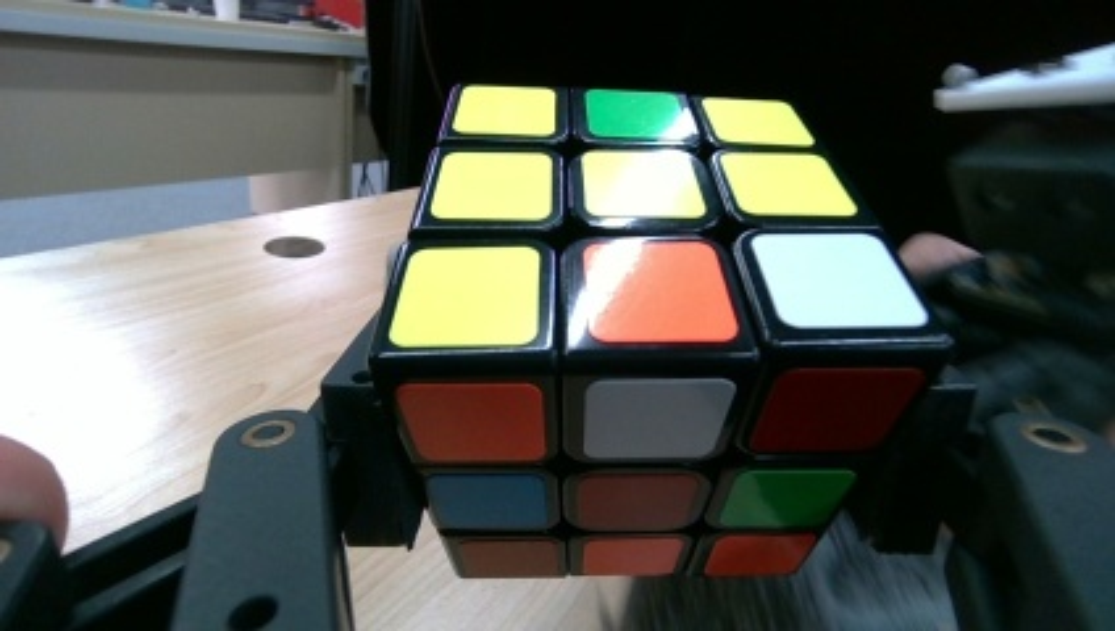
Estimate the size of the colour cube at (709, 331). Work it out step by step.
Real size: about 6.3 cm
Edges: (377, 331), (942, 331)
Size in the image = 942 - 377 = 565 px
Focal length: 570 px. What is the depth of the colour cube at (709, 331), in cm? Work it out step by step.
Depth = focal length * real size / size in the image = 570 * 6.3 / 565 = 6.4 cm
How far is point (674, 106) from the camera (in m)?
0.095
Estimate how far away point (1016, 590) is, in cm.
6.2
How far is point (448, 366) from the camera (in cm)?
6.3
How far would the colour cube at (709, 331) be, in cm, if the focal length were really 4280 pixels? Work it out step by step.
Depth = focal length * real size / size in the image = 4280 * 6.3 / 565 = 47.7 cm
